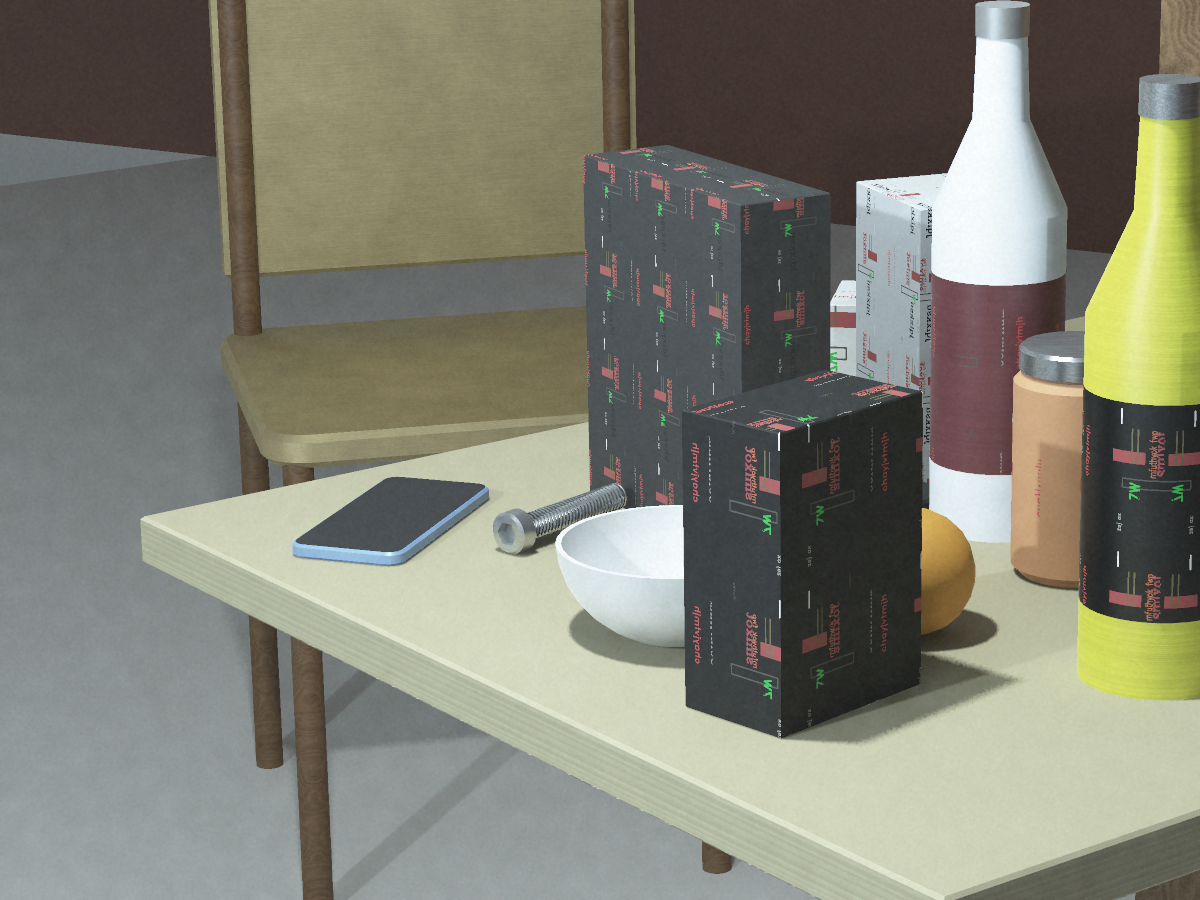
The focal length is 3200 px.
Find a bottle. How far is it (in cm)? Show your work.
Position in the image: (990, 280)
Endpoints: (931, 270), (1065, 272)
Size in pixels = √((1065 - 931)² + (272 - 270)²) = 134 px
True size ≈ 7.5 cm
Depth = focal length × true size / size in pixels = 3200 × 7.5 / 134 = 179.1 cm
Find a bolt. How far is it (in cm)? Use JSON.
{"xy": [553, 517], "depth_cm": 183.0}
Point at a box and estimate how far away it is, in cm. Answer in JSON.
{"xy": [692, 301], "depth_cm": 178.8}
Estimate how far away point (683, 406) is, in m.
1.815
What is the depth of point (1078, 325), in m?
2.309
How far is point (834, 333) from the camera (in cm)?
210.0
